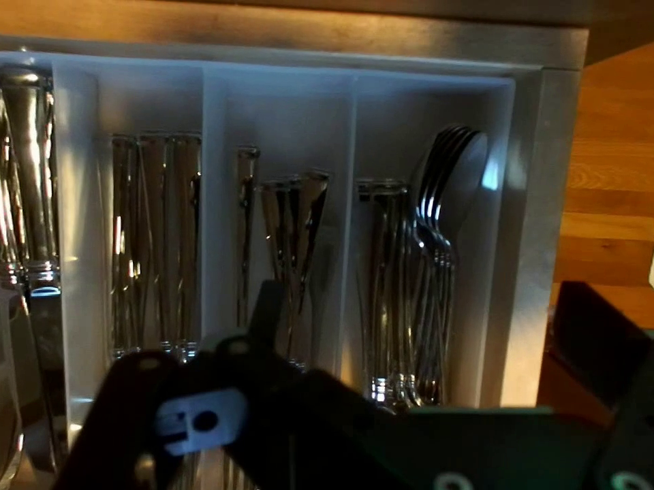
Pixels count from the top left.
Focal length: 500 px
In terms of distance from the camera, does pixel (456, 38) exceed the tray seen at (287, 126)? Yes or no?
No.
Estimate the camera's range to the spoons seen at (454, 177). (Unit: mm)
248 mm.
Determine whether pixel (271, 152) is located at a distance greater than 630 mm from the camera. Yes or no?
No.
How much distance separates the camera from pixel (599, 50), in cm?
25.6 cm.
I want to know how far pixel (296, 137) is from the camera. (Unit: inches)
10.7 in.
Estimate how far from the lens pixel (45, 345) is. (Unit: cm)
28.2 cm.
